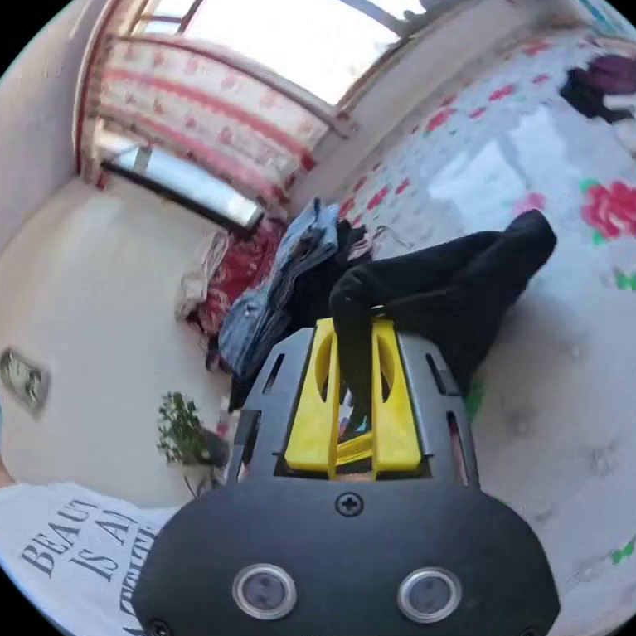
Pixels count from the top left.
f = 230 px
The range from the camera to the surface at (151, 211) is 1.84 m.
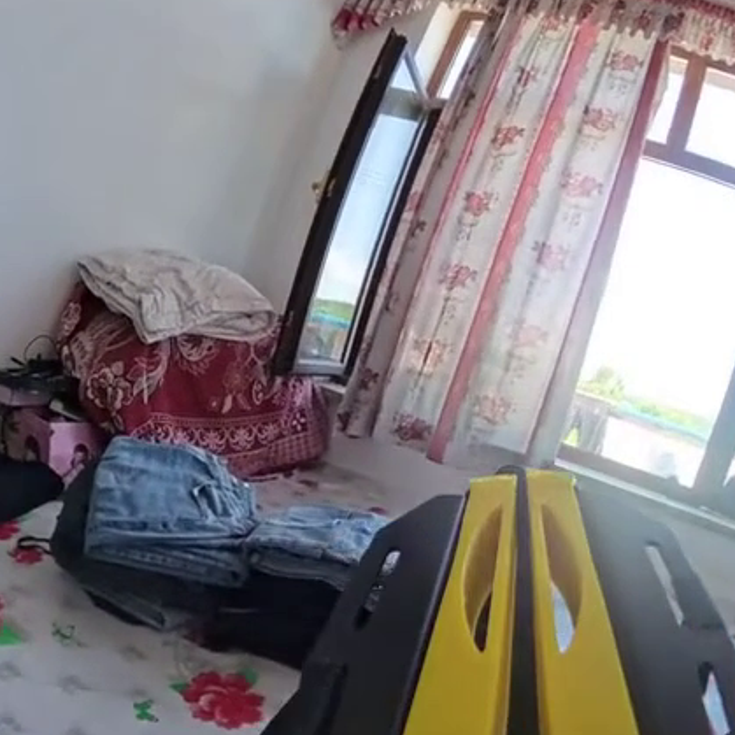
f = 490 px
The range from the camera to the surface at (578, 404) is 2.14 m.
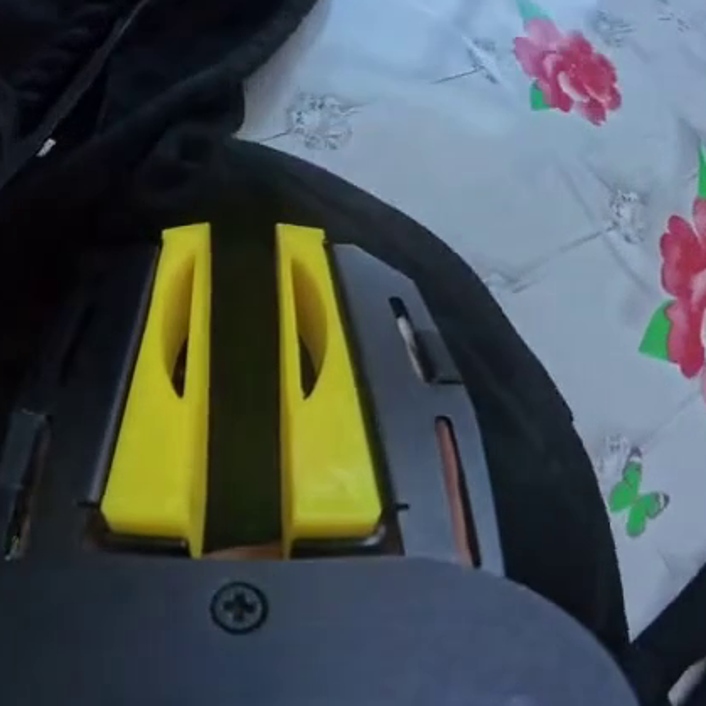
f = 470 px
The range from the camera to the surface at (459, 147) is 0.23 m.
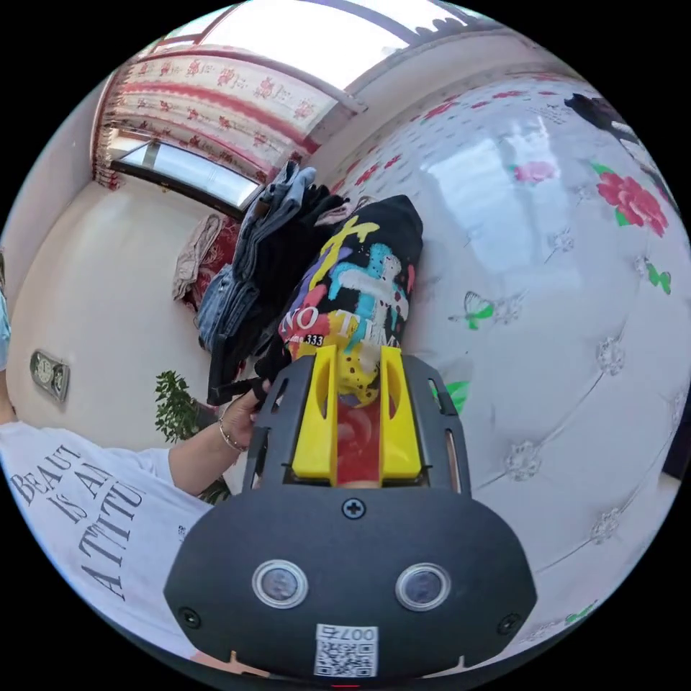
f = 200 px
The range from the camera to the surface at (279, 183) is 0.34 m.
